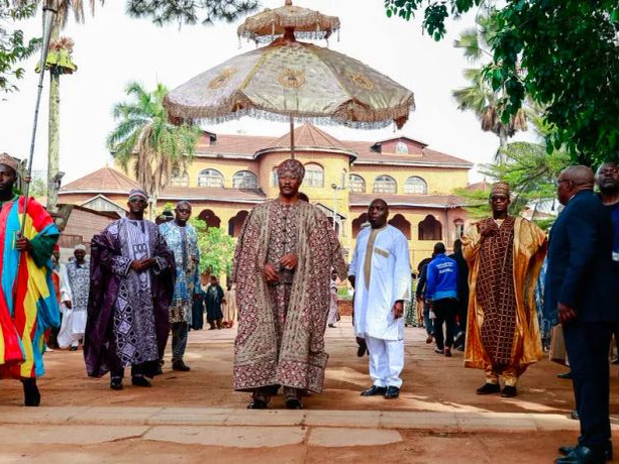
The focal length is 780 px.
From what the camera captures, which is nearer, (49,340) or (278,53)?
(278,53)

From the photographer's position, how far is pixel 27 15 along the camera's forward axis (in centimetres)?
1611

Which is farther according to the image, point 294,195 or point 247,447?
point 294,195

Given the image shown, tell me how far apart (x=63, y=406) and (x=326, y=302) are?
2.24 meters

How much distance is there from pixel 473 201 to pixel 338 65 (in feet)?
91.8

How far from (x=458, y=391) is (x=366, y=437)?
111 inches

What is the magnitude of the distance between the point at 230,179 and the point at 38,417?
4758 centimetres

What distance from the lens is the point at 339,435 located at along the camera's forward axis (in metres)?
4.72

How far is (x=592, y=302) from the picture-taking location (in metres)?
4.28

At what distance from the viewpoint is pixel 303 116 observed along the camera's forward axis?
8.06 meters

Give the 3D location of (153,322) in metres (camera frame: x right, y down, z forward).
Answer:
(-1.50, 0.87, 7.55)

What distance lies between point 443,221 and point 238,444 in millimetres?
49307

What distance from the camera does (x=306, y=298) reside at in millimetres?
6177

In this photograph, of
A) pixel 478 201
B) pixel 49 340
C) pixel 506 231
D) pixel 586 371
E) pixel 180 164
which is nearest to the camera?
pixel 586 371

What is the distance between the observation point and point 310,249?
6.32 metres

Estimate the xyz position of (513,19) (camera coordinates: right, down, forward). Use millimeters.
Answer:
(1968, -2051, 7606)

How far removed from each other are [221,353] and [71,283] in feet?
11.6

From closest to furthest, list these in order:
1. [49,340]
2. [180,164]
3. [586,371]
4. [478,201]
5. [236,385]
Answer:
[586,371]
[236,385]
[49,340]
[478,201]
[180,164]

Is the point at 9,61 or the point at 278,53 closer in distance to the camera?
the point at 278,53

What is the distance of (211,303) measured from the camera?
913 inches

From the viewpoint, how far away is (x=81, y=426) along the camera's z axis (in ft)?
16.5

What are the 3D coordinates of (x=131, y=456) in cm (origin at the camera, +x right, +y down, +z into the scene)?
(-97, 123, 426)

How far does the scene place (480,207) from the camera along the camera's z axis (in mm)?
29329
